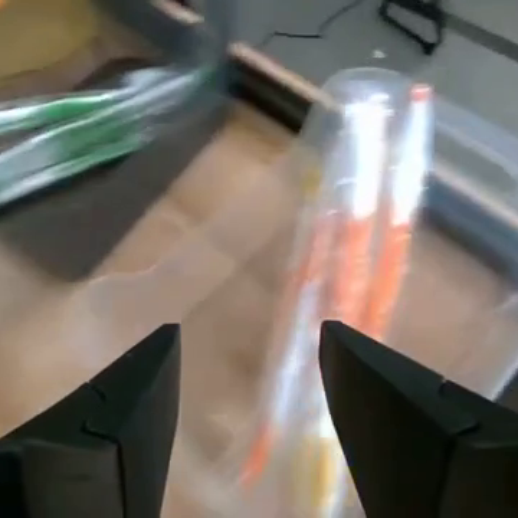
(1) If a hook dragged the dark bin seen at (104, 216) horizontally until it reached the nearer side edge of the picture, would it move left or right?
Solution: Left
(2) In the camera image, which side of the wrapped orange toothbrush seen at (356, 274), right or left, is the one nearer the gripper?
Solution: Left
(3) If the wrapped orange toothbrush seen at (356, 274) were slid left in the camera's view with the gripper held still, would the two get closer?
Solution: Yes
